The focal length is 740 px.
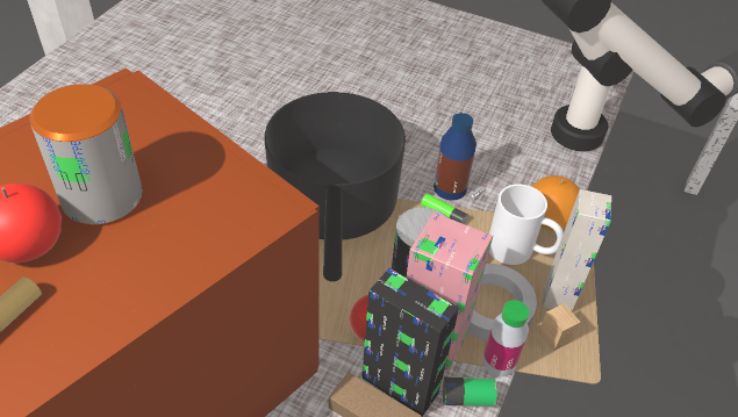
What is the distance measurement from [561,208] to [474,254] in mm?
297

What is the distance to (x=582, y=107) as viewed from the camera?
3.884 feet

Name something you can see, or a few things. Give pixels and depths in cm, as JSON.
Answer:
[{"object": "battery", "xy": [470, 392], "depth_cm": 87.6}, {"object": "block", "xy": [559, 326], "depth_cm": 92.6}, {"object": "bottle", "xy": [456, 158], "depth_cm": 107.2}]

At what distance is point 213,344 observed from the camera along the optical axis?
0.696 m

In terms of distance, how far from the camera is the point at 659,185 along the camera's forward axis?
7.566ft

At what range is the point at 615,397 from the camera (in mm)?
1786

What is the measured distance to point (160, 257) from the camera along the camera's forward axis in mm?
659

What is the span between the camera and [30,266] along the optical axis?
0.645 metres

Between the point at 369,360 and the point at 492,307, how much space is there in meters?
0.211

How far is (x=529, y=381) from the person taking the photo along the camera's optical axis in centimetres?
180.5

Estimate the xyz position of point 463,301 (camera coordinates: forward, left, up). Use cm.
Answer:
(81.9, -10.5, -10.3)

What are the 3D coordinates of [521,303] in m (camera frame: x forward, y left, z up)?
(0.865, -0.179, -0.112)

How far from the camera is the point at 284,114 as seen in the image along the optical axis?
1.095m

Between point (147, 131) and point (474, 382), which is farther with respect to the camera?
point (474, 382)

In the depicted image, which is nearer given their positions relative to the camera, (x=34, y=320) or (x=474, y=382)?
(x=34, y=320)

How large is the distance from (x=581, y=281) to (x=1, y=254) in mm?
669

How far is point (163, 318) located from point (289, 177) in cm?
41.0
